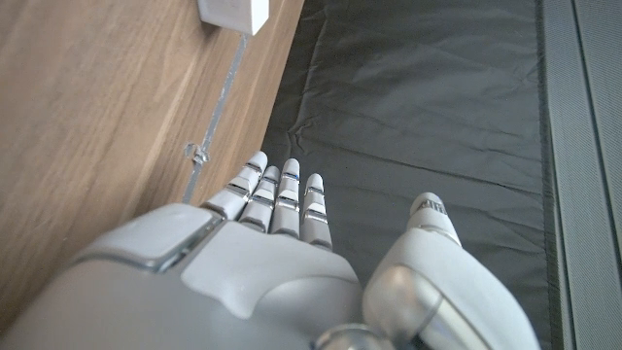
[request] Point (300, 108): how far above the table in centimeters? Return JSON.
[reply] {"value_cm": 7.0}
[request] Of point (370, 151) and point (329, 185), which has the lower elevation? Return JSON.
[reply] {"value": "point (329, 185)"}
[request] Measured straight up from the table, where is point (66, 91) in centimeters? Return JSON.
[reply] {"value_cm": 0.0}
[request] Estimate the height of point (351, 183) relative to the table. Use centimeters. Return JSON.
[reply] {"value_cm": 24.7}
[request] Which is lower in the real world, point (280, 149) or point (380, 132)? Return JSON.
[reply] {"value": "point (280, 149)"}
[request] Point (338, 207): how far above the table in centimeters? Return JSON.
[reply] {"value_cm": 22.7}
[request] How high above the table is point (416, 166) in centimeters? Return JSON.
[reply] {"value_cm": 42.2}
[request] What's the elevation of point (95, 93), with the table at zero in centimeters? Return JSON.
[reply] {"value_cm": 0.0}
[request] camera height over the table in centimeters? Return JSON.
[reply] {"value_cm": 13.5}
